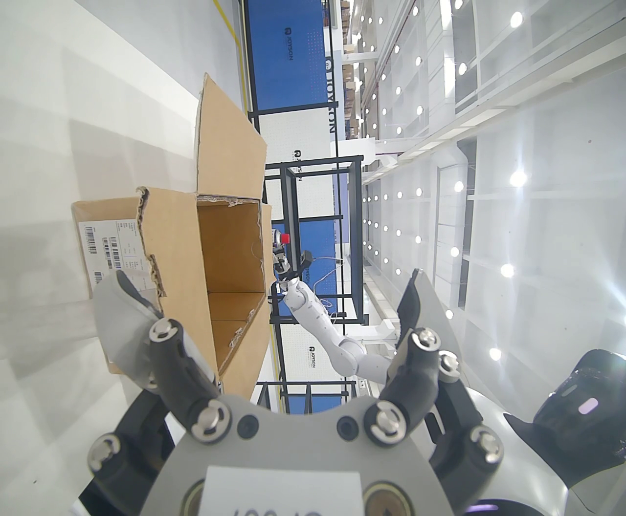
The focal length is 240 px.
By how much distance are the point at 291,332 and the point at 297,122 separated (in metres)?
2.838

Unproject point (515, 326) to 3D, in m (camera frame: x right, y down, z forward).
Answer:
(3.882, 1.140, 3.981)

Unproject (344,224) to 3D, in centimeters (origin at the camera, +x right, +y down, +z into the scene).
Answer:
(62.8, -53.0, 327.6)

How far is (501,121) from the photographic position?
3.967m

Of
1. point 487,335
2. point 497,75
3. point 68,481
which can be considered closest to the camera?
point 68,481

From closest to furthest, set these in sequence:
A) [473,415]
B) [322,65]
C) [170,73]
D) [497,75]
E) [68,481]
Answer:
[473,415] < [68,481] < [170,73] < [322,65] < [497,75]

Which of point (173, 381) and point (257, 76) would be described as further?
point (257, 76)

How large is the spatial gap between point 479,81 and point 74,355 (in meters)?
5.898

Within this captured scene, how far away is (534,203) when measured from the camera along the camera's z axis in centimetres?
361.6

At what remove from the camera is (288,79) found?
284.6cm

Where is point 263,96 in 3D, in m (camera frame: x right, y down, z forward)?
(-0.451, -2.121, 2.930)

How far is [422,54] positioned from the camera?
14.526 feet

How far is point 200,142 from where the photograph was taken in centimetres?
23.9

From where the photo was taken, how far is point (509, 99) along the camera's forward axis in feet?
11.364

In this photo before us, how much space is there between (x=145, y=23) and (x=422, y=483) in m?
2.009

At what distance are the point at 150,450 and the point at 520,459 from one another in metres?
0.571

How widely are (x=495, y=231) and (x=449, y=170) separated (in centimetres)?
167.1

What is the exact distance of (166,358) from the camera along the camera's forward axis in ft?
0.245

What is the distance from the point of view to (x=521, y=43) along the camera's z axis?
2.971 m

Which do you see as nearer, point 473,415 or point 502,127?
point 473,415

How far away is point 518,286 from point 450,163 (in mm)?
2830

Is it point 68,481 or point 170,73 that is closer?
point 68,481

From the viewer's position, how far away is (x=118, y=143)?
1.098 feet
